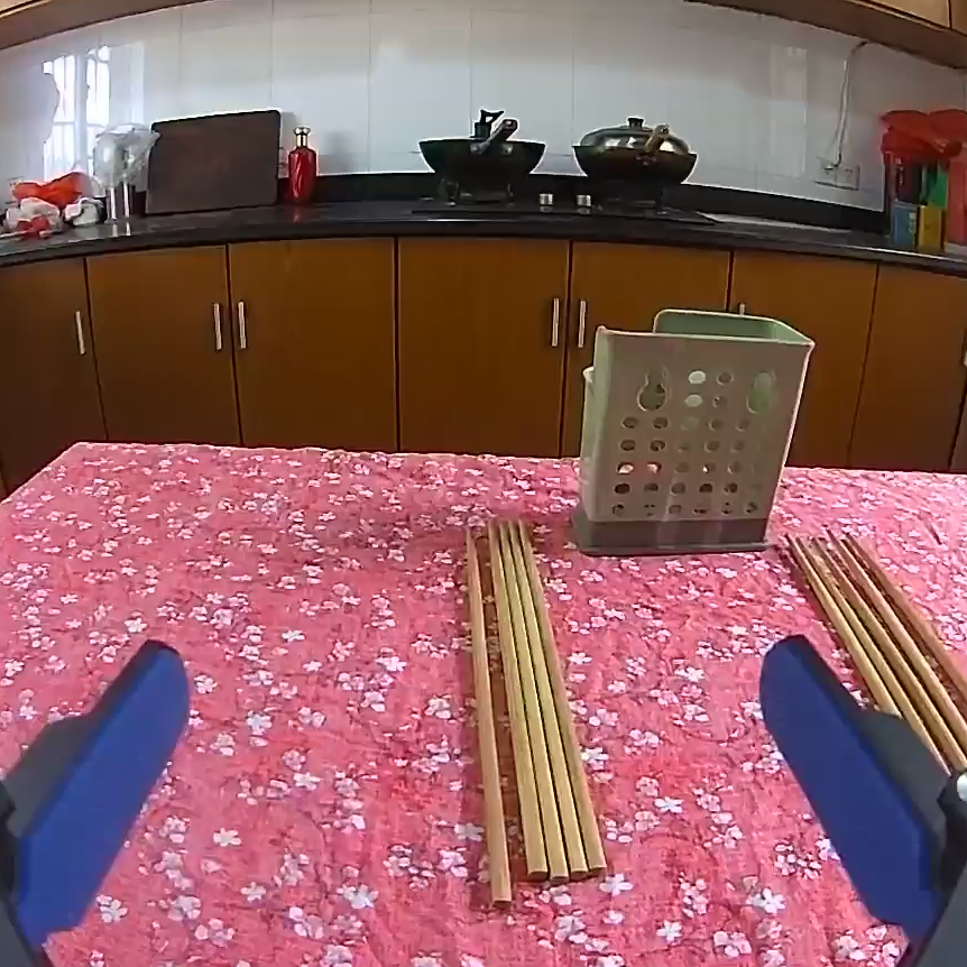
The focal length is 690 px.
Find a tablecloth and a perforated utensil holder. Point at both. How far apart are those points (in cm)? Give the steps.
Tablecloth: pixel (281, 600), depth ≈ 37.2 cm
Perforated utensil holder: pixel (690, 443), depth ≈ 40.1 cm
Offset across the image ≈ 25.4 cm
Depth offset = 40.1 - 37.2 = 2.9 cm
Straight-line distance = sqrt(offset across the image^2 + depth offset^2) = sqrt(25.4^2 + 2.9^2) = 25.6 cm
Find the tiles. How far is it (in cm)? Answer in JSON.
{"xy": [482, 62], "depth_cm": 179.2}
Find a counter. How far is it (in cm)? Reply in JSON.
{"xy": [213, 224], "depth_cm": 149.9}
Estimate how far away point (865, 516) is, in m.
0.48
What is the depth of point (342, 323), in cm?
150.8
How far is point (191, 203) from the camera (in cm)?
183.3
